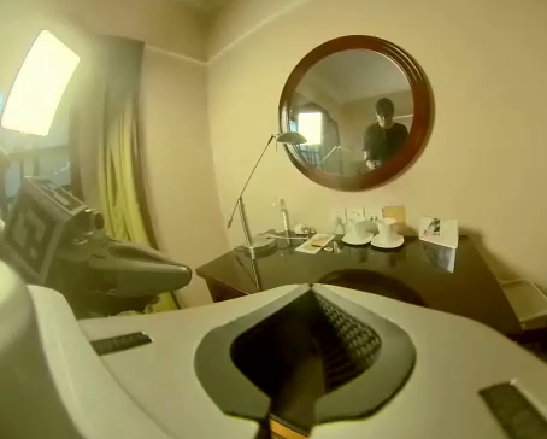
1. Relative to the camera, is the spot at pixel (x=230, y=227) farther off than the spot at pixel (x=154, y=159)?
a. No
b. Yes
b. Yes
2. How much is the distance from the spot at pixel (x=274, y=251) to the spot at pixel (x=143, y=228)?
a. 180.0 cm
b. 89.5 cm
b. 89.5 cm
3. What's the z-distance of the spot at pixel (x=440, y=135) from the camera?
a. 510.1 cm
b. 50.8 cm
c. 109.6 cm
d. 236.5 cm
b. 50.8 cm
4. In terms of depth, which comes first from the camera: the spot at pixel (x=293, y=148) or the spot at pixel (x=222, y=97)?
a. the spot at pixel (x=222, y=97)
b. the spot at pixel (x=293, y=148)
b. the spot at pixel (x=293, y=148)
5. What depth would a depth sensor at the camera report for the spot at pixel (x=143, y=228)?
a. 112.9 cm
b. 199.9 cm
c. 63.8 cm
a. 112.9 cm
